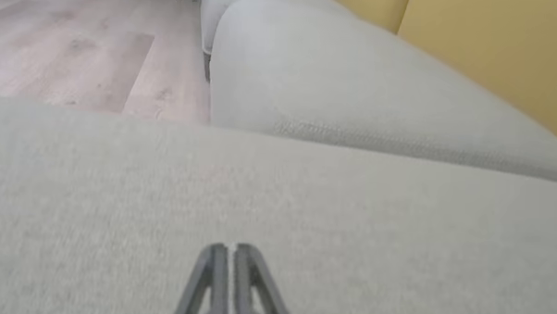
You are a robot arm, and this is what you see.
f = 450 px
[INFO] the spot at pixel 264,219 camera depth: 274 millimeters.
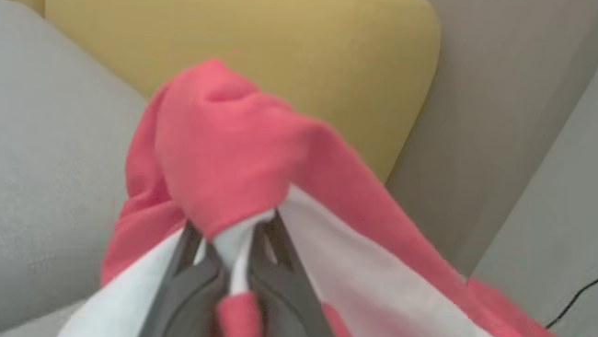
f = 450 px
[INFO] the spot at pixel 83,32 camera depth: 1152 millimeters.
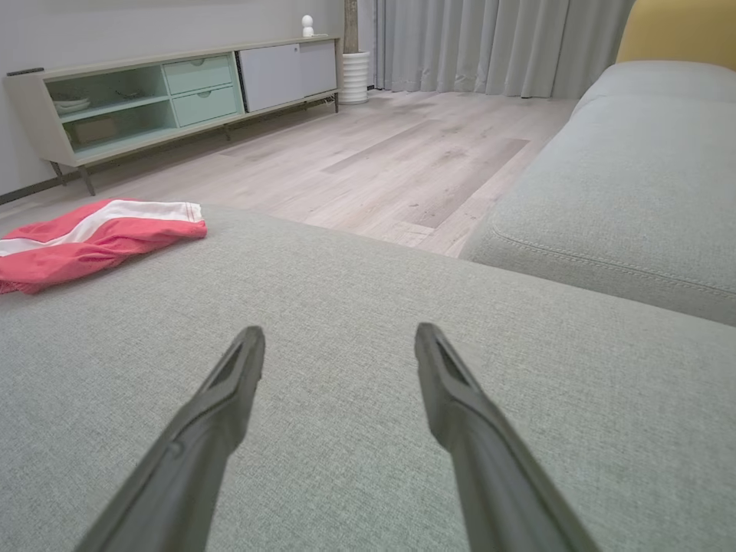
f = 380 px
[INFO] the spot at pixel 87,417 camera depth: 218 millimeters.
